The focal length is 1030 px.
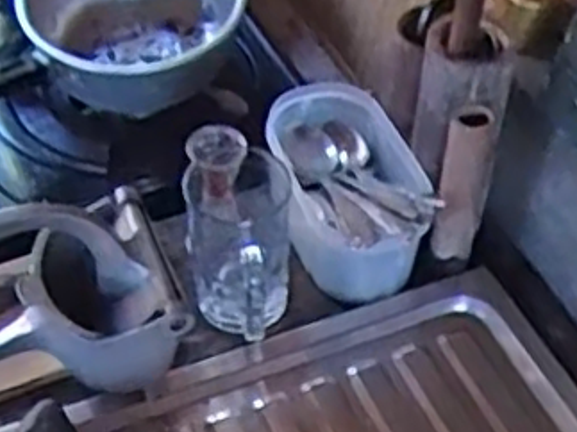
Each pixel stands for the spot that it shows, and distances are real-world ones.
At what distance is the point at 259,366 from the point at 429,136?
0.689ft

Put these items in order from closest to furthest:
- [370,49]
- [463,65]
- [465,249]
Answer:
[463,65], [465,249], [370,49]

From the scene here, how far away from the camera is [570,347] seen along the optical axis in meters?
0.77

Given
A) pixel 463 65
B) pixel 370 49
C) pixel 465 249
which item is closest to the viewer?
pixel 463 65

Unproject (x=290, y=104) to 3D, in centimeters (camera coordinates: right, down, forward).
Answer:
(0.1, -8.9, 83.7)

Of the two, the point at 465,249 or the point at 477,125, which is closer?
the point at 477,125

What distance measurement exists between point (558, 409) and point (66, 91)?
489mm

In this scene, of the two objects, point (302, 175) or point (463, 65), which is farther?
point (302, 175)

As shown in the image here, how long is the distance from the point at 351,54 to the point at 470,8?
0.42 meters

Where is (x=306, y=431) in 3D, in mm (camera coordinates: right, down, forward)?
(13, 152, 718)

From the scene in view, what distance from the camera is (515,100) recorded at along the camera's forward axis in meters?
0.78

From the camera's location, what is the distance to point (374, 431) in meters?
0.72

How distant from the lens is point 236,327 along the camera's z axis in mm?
776

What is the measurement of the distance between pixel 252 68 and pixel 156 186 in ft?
0.58

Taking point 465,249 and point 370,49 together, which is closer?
point 465,249

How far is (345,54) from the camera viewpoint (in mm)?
1116

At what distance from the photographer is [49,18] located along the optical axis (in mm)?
1018

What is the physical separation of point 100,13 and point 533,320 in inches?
19.48

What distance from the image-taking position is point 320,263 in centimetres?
78.2

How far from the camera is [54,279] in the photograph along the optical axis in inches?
28.79

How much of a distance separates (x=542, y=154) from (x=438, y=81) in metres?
0.10

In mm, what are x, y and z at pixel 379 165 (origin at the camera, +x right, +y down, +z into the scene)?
(71, -39, 819)

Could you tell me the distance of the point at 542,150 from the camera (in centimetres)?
77.2
